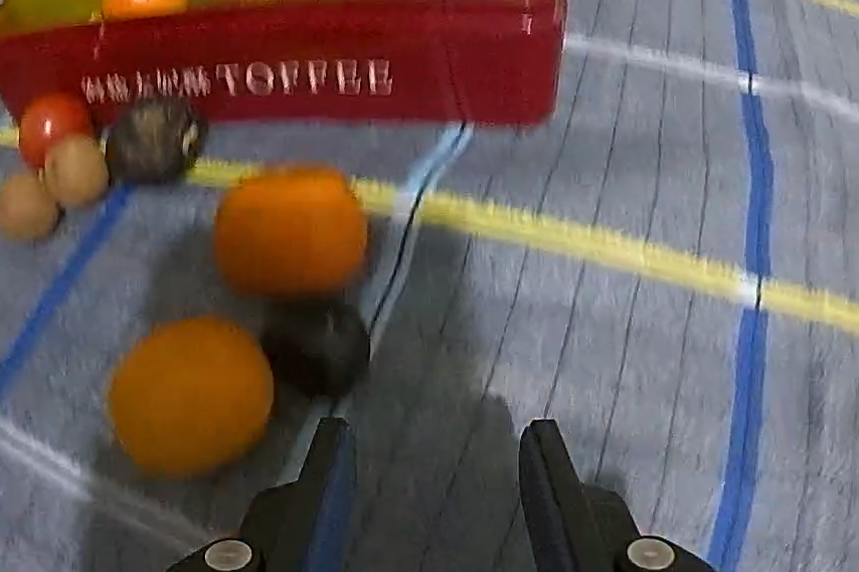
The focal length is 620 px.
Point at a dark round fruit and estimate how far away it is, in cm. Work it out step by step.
Position in the image: (319, 348)
Edges: (315, 300), (315, 398)
Span in the image = 398 - 300 = 98 px
True span ≈ 2.4 cm
Depth = focal length × true span / span in the image = 620 × 2.4 / 98 = 15.2 cm
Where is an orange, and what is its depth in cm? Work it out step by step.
Position in the image: (291, 229)
Edges: (214, 231), (367, 231)
Span in the image = 367 - 214 = 153 px
True span ≈ 4.0 cm
Depth = focal length × true span / span in the image = 620 × 4.0 / 153 = 16.2 cm
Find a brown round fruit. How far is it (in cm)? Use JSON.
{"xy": [23, 211], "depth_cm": 17.6}
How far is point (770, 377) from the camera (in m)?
0.15
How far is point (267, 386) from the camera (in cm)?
13.8
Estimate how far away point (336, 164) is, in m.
0.20
